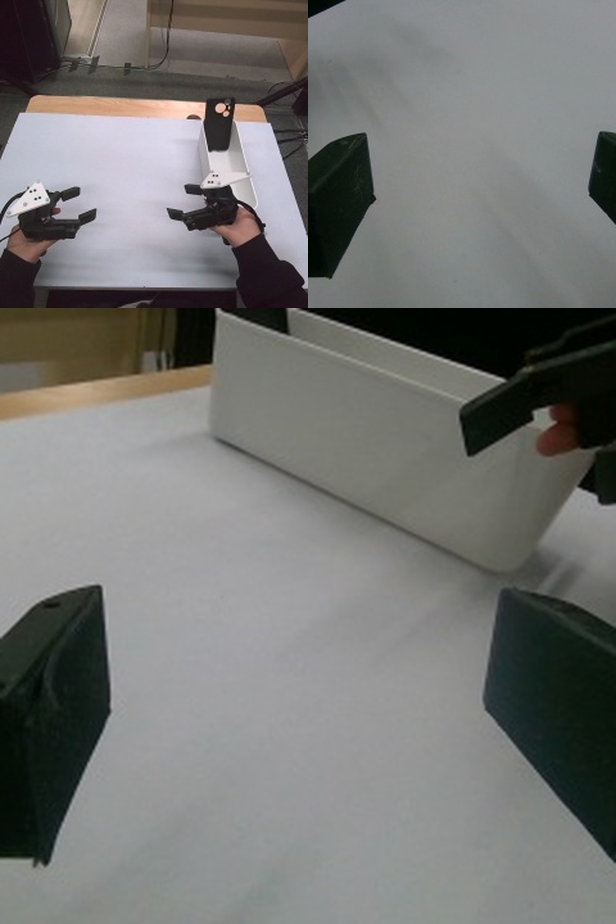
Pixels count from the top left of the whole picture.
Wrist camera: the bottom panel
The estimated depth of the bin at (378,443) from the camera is 37.5cm.
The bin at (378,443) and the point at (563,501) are 11.8cm apart.
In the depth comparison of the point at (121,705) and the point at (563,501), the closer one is the point at (121,705).
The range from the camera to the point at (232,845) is 18.7cm.
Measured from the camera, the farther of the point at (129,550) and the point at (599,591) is the point at (599,591).
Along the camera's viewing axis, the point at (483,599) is 35.4cm out.
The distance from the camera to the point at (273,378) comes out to 39.3cm.
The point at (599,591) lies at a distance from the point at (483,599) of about 9.8cm.
